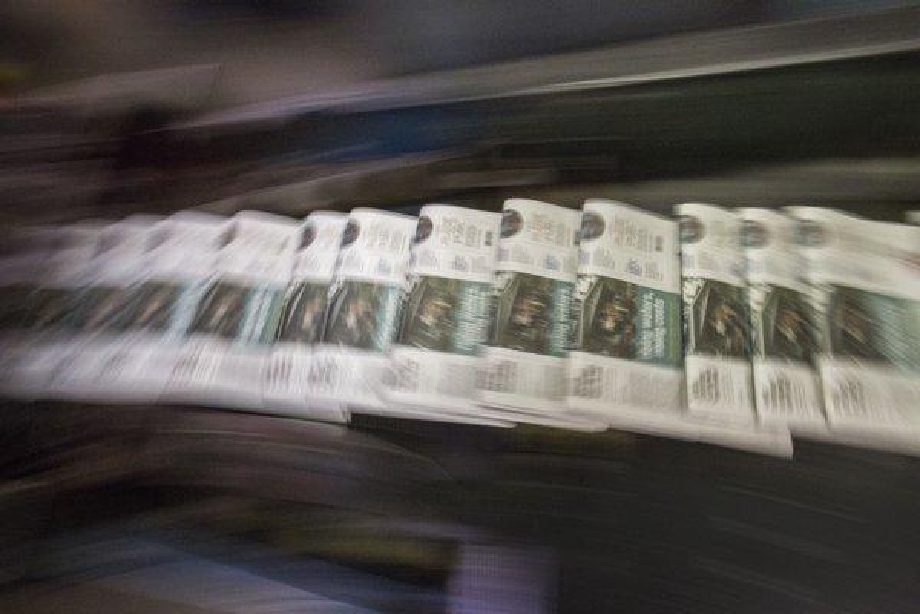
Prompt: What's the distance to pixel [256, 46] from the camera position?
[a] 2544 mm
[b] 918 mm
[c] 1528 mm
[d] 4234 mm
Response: c

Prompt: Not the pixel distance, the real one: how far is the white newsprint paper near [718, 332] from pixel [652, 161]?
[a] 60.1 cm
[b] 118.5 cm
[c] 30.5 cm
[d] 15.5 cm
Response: c

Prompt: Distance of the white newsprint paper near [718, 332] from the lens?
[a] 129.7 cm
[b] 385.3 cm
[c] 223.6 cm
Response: a

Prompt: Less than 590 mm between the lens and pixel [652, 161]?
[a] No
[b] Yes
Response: a

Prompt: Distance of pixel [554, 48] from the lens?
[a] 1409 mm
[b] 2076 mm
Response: a

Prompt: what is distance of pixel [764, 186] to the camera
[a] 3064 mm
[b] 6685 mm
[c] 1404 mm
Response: c

